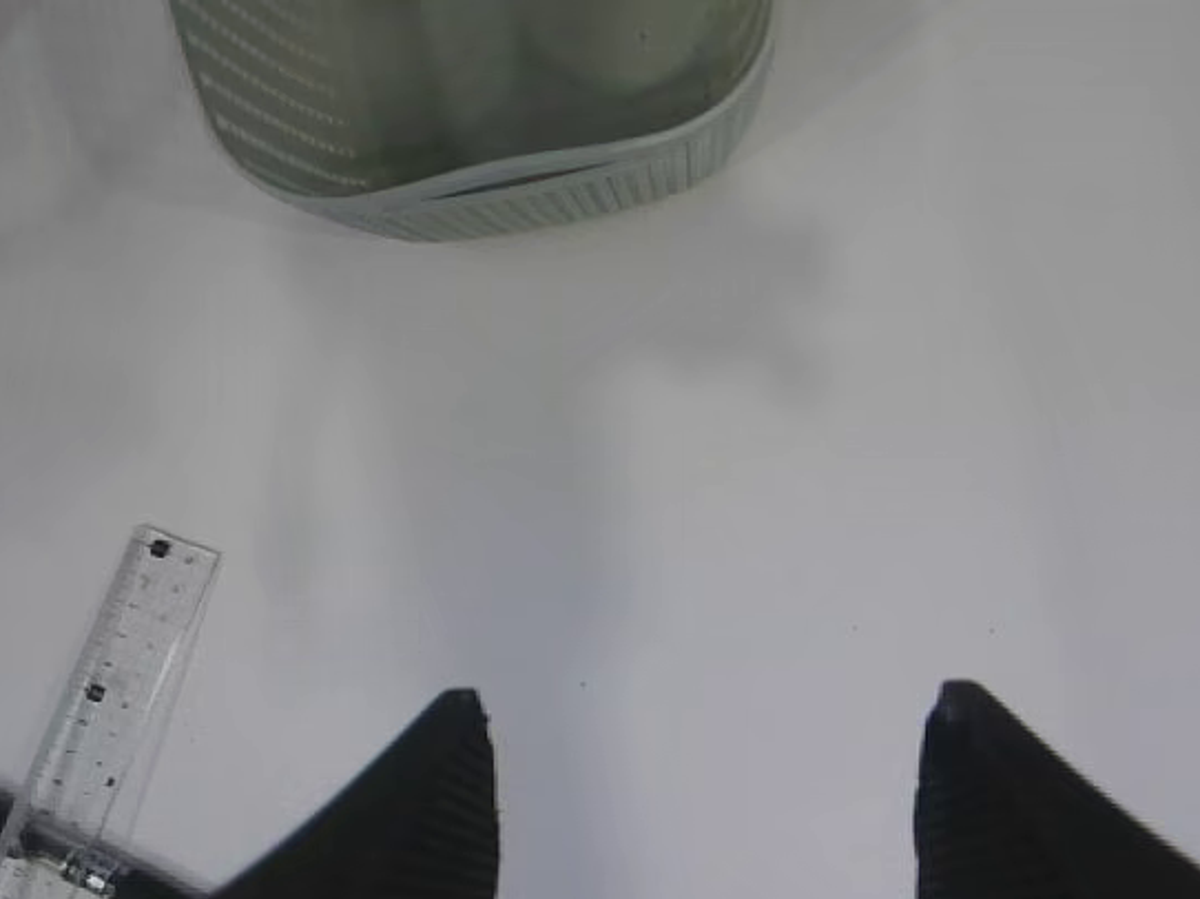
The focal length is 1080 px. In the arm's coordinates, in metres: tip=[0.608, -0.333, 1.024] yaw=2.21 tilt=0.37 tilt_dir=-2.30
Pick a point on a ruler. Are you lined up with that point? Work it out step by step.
Ruler: at (111, 718)
Going straight down, the gripper lands at: (740, 519)
Error right in the image: about -0.207 m
Error up in the image: about -0.065 m
Image right, in the arm's axes = (cos(yaw), sin(yaw)) = (cos(2.21), sin(2.21)) = (-0.597, 0.803)
Image up, in the arm's axes = (-sin(yaw), cos(yaw)) = (-0.803, -0.597)
Move = error right * image right + error up * image up = -0.207 * (-0.597, 0.803) + (-0.065) * (-0.803, -0.597) = (0.176, -0.127) m
Goal = tip + move = (0.608, -0.333) + (0.176, -0.127) = (0.784, -0.460) m
Distance to move = sqrt(0.176^2 + (-0.127)^2) = 0.217 m
Lined up (within 0.02 m)? 0.217 >= 0.02, so no
